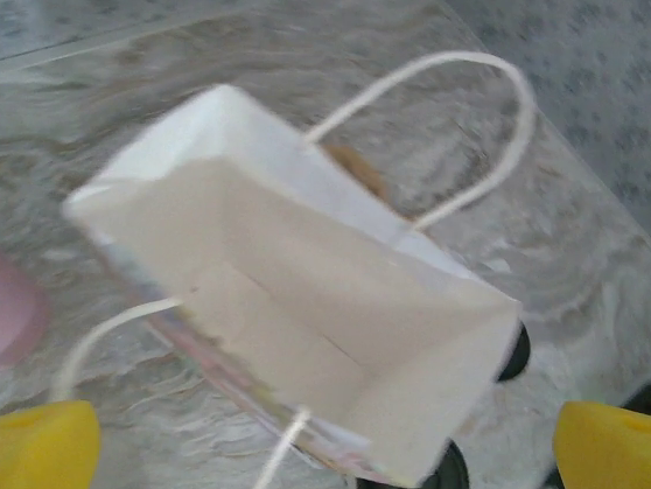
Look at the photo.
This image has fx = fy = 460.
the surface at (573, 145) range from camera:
0.74 meters
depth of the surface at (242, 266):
0.48 meters
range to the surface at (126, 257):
0.21 meters
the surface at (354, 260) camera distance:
0.32 meters
